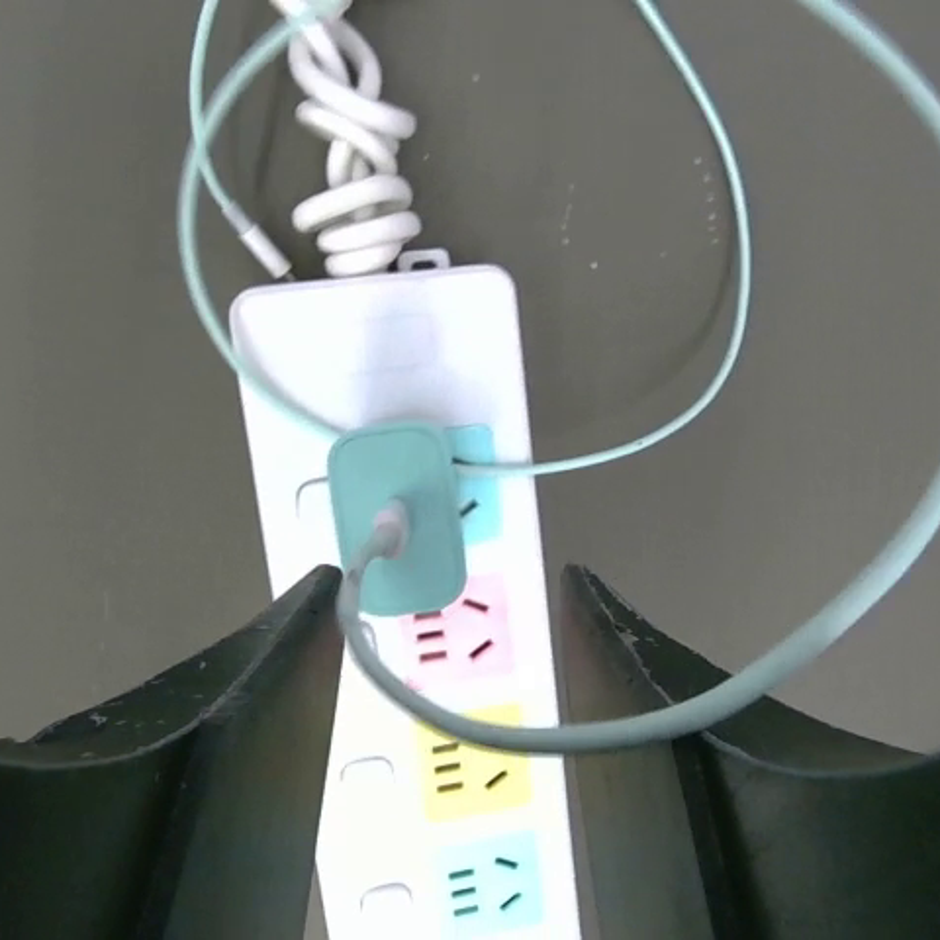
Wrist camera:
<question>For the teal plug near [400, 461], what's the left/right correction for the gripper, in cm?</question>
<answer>About 1.4 cm to the left, I think.</answer>
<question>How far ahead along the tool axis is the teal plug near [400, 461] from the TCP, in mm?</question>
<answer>Estimated 47 mm.</answer>
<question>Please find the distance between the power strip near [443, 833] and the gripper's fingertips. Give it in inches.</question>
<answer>About 4.8 in.</answer>
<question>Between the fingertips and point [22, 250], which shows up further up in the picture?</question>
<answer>Point [22, 250] is further up in the picture.</answer>
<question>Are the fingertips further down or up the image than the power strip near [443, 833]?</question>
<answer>In the image, the fingertips appear further up.</answer>
